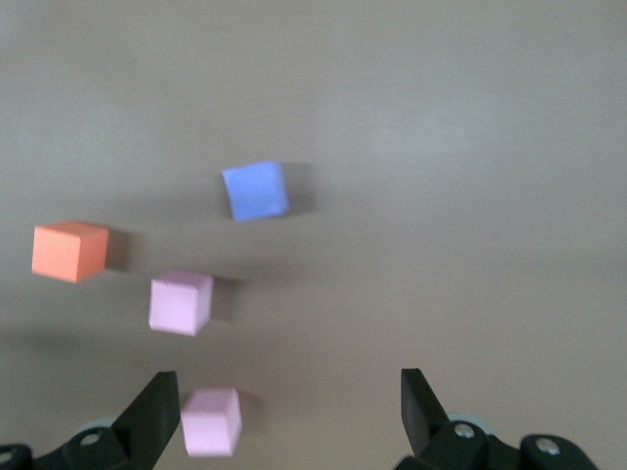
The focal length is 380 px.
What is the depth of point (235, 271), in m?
0.519
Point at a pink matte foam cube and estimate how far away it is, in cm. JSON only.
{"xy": [179, 293], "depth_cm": 47.1}
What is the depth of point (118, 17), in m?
0.466
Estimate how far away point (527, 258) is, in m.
0.483
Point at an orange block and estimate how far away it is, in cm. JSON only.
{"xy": [69, 249], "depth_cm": 46.7}
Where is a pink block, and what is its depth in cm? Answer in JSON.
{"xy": [210, 415], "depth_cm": 50.1}
